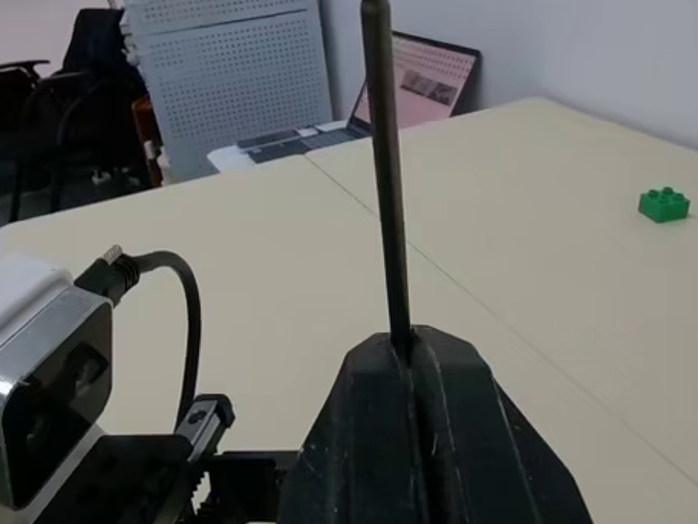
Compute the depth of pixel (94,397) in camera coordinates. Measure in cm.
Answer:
16.2 centimeters
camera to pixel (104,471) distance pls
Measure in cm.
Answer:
16.8 centimeters
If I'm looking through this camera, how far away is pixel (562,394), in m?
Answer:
0.387 meters
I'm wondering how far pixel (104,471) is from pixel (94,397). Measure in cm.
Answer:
2.4 centimeters
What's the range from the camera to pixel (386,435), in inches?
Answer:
2.6 inches
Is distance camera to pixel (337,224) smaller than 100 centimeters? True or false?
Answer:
True
